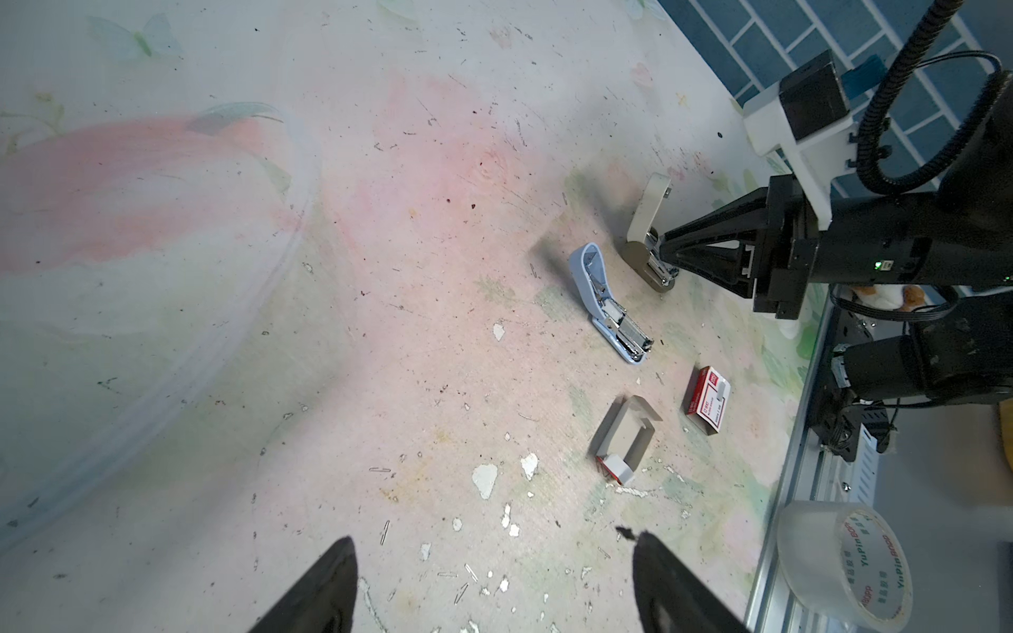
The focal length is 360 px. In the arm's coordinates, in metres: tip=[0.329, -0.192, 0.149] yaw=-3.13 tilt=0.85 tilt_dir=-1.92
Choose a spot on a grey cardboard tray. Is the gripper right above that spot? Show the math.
Grey cardboard tray: pixel (624, 438)
Spot straight below the gripper: (403, 504)
Offset right in the picture ≈ 0.175 m
Offset up in the picture ≈ 0.039 m
Picture right, in the arm's axes = (cos(yaw), sin(yaw)) = (cos(-3.13), sin(-3.13)) = (-1.000, -0.012)
Picture up, in the arm's axes = (-sin(yaw), cos(yaw)) = (0.012, -1.000)
Move = offset right × picture right + offset up × picture up = 0.175 × (-1.000, -0.012) + 0.039 × (0.012, -1.000) = (-0.175, -0.041) m
New position = tip + move = (0.329, -0.192) + (-0.175, -0.041) = (0.154, -0.233) m
Distance to move = √((-0.175)² + (-0.041)²) = 0.180 m
Lined up (within 0.02 m)? 0.180 ≥ 0.02, so no
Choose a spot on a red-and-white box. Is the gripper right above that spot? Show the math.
Red-and-white box: pixel (707, 400)
Spot straight below the gripper: (403, 504)
Offset right in the picture ≈ 0.267 m
Offset up in the picture ≈ 0.072 m
Picture right, in the arm's axes = (cos(yaw), sin(yaw)) = (cos(-3.13), sin(-3.13)) = (-1.000, -0.012)
Picture up, in the arm's axes = (-sin(yaw), cos(yaw)) = (0.012, -1.000)
Move = offset right × picture right + offset up × picture up = 0.267 × (-1.000, -0.012) + 0.072 × (0.012, -1.000) = (-0.266, -0.075) m
New position = tip + move = (0.329, -0.192) + (-0.266, -0.075) = (0.063, -0.267) m
Distance to move = √((-0.266)² + (-0.075)²) = 0.276 m
Lined up (within 0.02 m)? 0.276 ≥ 0.02, so no
